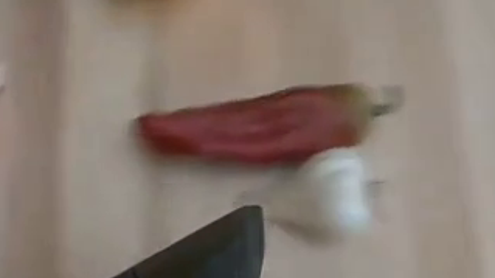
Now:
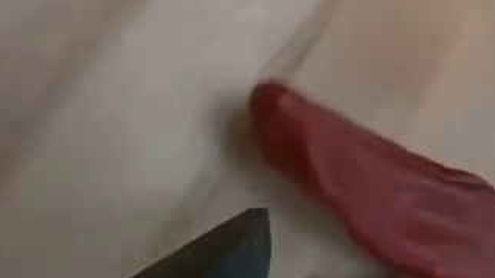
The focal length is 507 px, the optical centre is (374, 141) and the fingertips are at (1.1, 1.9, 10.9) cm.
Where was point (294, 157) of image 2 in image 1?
[178, 145]
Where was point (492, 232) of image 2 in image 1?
[309, 112]
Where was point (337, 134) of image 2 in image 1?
[189, 120]
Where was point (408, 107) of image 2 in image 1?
[240, 76]
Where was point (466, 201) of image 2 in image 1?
[285, 105]
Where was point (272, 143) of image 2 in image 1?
[163, 145]
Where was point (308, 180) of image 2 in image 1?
[195, 150]
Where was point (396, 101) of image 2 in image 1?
[231, 78]
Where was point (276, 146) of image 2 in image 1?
[166, 145]
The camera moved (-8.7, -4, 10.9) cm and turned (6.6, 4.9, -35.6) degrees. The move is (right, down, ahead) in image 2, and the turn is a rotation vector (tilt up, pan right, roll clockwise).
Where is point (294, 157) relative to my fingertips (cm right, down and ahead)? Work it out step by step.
Match in image 1: (178, 145)
Lens distortion: small
With the camera's turn undone = (178, 145) rotated by (-6.6, -4.9, 35.6) degrees = (149, 69)
Parallax in x = 149 - 294 = -145 px
Pixels from centre = 149 - 374 = -225 px
Depth = (focal length * move right - pixels from centre * move ahead) / parallax = (507 * (-8.7) - (-225) * 10.9) / (-145) = (-4410.9 - (-2452.5)) / (-145) = -1958.4 / (-145) = 13.5 cm
Right of the camera = (x - centre x) * depth / focal length = (294 - 374) * 13.5 / 507 = -2.1 cm
Down from the camera = (y - centre y) * depth / focal length = (157 - 141) * 13.5 / 507 = 0.4 cm
From the fingertips = (right, down, depth) - fingertips = (-2.1, 0.4, 13.5) - (1.1, 1.9, 10.9) = (-3.2, -1.5, 2.6) cm
Between the fingers? no
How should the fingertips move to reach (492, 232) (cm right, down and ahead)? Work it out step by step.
Match in image 1: (309, 112)
Lens distortion: small
With the camera's turn undone = (309, 112) rotated by (-6.6, -4.9, 35.6) degrees = (279, 121)
Parallax in x = 279 - 492 = -213 px
Pixels from centre = 279 - 374 = -95 px
Depth = (focal length * move right - pixels from centre * move ahead) / parallax = (507 * (-8.7) - (-95) * 10.9) / (-213) = (-4410.9 - (-1035.5)) / (-213) = -3375.4 / (-213) = 15.8 cm
Right of the camera = (x - centre x) * depth / focal length = (492 - 374) * 15.8 / 507 = 3.7 cm
Down from the camera = (y - centre y) * depth / focal length = (232 - 141) * 15.8 / 507 = 2.8 cm
From the fingertips = (right, down, depth) - fingertips = (3.7, 2.8, 15.8) - (1.1, 1.9, 10.9) = (2.6, 0.9, 4.9) cm
Between the fingers? no
